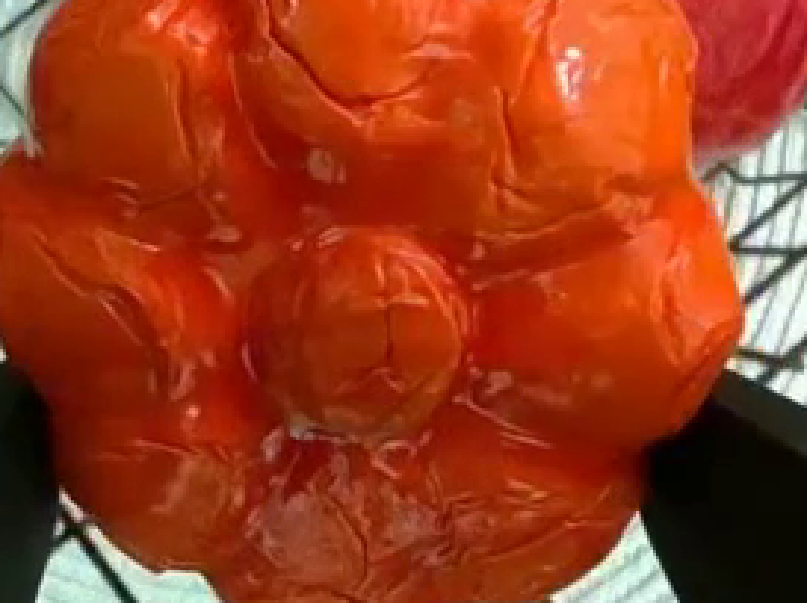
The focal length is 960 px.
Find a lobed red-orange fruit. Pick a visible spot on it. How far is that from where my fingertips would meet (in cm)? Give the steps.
Where the fingertips would meet: pixel (371, 394), depth ≈ 10.9 cm
Lobed red-orange fruit: pixel (356, 255), depth ≈ 7.7 cm
Forward = object depth - fingertip depth = 7.7 - 10.9 = -3.2 cm
Right of the fingertips ≈ -0.4 cm
Down from the fingertips ≈ -1.6 cm
Distance = sqrt(forward^2 + right^2 + down^2) = sqrt((-3.2)^2 + (-0.4)^2 + (-1.6)^2) = 3.6 cm
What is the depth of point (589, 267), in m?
0.08
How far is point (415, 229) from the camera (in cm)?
7.8
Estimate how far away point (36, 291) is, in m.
0.08
